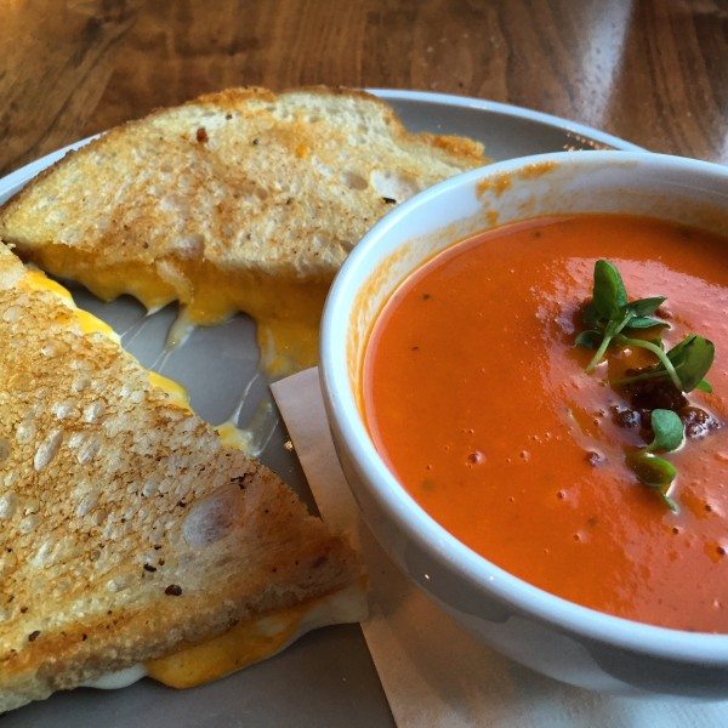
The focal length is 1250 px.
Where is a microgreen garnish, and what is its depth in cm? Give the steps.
Pixel: (669, 367)
Edges: (608, 262), (676, 512)
Apparent size = sqrt((676 - 608)^2 + (512 - 262)^2) = 259 px
Actual size: about 5.5 cm
Depth = focal length * actual size / apparent size = 1250 * 5.5 / 259 = 26.5 cm
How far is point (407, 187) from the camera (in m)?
0.382
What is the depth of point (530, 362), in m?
0.277
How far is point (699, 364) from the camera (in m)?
0.259
